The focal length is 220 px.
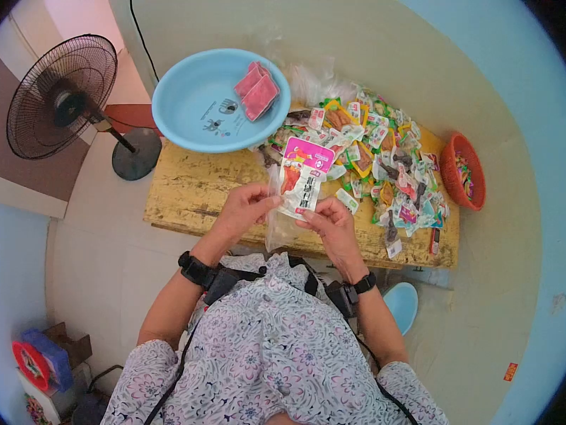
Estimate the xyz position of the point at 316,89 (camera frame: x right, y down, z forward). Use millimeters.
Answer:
(111, -390, 608)

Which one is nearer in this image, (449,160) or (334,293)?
(334,293)

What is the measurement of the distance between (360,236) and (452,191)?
55.6 cm

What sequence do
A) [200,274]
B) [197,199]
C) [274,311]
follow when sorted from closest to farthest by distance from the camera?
[274,311], [200,274], [197,199]

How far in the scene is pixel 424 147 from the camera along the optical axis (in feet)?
2.766

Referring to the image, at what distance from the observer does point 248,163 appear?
61.4cm

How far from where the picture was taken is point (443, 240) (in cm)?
76.3

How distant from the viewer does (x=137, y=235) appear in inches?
58.86

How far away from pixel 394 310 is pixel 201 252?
1.276m

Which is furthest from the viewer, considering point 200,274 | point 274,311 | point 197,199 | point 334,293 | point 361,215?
point 361,215

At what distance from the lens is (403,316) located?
3.532 ft

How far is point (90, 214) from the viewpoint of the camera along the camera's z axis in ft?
4.314

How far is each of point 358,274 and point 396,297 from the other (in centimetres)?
102.0

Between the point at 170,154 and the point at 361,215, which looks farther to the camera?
the point at 361,215

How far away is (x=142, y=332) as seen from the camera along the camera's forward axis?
265 millimetres

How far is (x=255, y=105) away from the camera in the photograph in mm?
585

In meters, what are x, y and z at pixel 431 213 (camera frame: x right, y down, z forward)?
(0.592, -0.001, 0.722)

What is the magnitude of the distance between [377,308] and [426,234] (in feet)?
1.898

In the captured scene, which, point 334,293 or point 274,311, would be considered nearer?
point 274,311

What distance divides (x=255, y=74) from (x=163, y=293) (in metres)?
0.604

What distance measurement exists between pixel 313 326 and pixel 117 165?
5.890ft

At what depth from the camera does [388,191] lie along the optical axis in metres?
0.661

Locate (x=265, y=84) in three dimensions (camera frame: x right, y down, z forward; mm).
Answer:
(-46, -364, 544)
